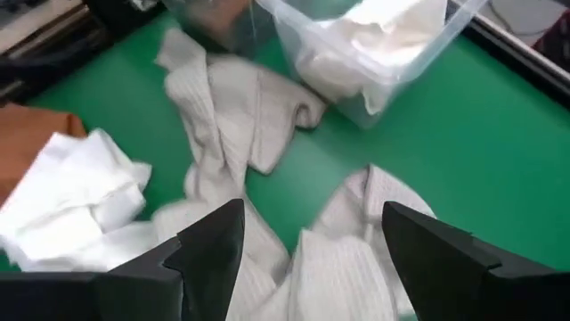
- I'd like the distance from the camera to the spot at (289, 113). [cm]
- 37.8 centimetres
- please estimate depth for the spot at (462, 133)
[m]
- 0.360 metres
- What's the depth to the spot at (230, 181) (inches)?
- 14.0 inches
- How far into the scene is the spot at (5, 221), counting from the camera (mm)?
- 317 millimetres
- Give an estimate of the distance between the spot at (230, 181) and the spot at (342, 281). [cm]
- 17.3 centimetres
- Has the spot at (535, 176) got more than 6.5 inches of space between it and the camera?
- Yes
